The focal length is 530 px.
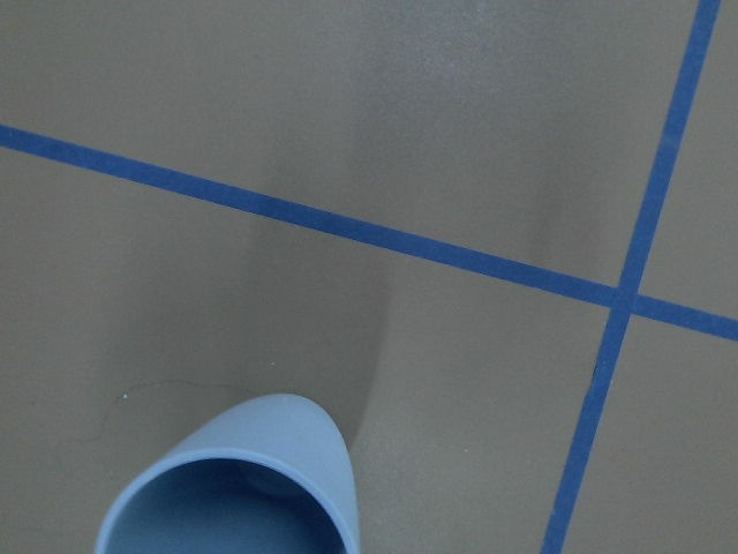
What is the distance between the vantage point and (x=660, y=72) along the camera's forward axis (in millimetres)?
250

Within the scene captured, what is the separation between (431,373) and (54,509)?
19.9 centimetres

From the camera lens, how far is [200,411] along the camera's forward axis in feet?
0.852

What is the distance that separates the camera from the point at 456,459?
26.1 cm

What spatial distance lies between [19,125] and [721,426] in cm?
36.9

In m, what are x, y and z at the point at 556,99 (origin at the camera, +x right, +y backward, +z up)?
(0.088, -0.251, 0.083)

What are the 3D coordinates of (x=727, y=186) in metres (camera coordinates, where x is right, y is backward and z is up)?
(0.170, -0.253, 0.042)

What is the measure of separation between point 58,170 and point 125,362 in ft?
0.321

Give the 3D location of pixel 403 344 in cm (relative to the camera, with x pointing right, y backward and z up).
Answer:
(1.6, -25.8, -3.4)

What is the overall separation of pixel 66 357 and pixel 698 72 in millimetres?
332

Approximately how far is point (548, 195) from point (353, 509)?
0.166 m

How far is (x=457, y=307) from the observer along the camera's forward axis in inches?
10.10

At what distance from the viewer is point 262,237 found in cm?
25.5

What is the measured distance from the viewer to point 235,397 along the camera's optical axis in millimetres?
259

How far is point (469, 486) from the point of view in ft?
0.857

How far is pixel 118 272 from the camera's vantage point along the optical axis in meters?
0.256

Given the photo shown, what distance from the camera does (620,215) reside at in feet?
0.832

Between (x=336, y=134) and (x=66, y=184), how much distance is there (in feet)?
0.431
